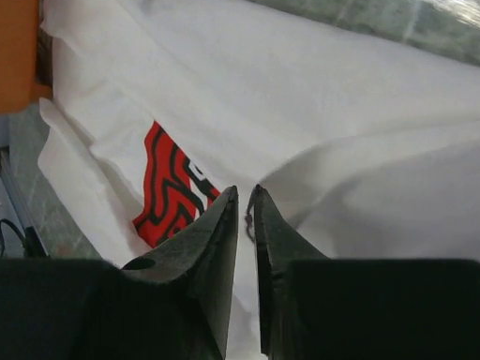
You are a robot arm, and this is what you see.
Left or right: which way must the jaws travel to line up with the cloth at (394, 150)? right
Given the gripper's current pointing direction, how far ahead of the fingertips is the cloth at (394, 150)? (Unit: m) 0.010
